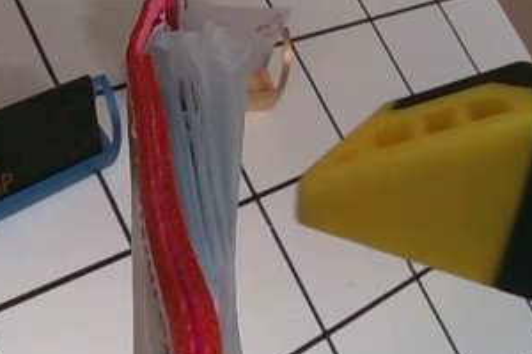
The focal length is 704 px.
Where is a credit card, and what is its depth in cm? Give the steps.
Pixel: (27, 145)
Endpoints: (15, 103), (45, 177)
Span in the image = sqrt((45 - 15)^2 + (177 - 103)^2) = 80 px
True span: about 4.4 cm
Depth = focal length * true span / span in the image = 704 * 4.4 / 80 = 38.7 cm
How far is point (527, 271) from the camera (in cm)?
19.2
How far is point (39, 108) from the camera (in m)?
0.371
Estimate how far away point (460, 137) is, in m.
0.173
